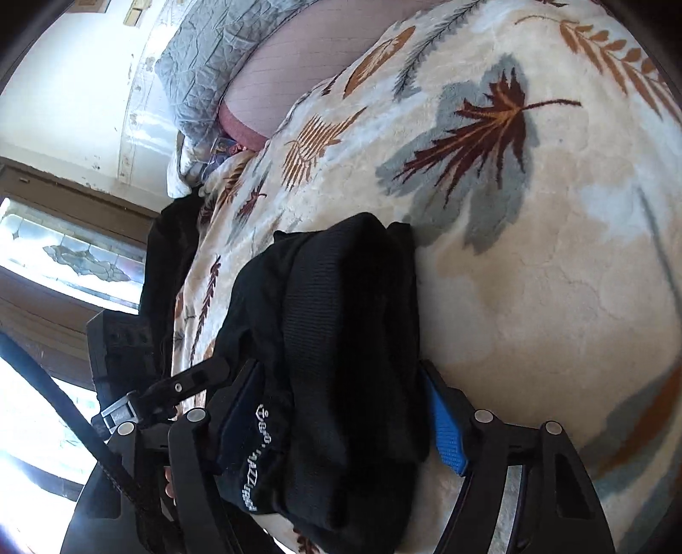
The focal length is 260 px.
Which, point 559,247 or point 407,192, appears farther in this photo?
point 407,192

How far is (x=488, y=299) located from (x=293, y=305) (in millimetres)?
86

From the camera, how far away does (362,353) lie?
0.101 metres

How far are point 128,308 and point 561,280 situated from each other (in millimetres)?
1473

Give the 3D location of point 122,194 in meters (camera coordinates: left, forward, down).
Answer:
(1.172, 0.993, -0.540)

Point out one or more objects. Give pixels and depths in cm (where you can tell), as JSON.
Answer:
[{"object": "grey quilted pillow", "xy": [212, 56]}, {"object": "blanket", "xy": [532, 255], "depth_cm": 8.6}, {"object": "window", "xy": [64, 255]}]

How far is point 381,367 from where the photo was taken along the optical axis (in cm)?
9.9

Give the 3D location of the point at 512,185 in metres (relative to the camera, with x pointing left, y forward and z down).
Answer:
(-0.086, 0.099, -0.053)

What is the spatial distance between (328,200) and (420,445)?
20.2 cm

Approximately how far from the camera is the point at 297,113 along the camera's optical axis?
411 millimetres

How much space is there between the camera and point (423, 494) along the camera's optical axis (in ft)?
0.290

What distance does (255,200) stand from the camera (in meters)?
0.405

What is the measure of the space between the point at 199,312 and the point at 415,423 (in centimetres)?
48.2

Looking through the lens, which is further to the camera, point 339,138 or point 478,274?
point 339,138

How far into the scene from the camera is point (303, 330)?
0.109m

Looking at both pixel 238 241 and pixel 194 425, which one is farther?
pixel 238 241

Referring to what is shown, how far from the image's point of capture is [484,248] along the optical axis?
10.7 cm

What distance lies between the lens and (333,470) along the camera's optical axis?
0.094 metres
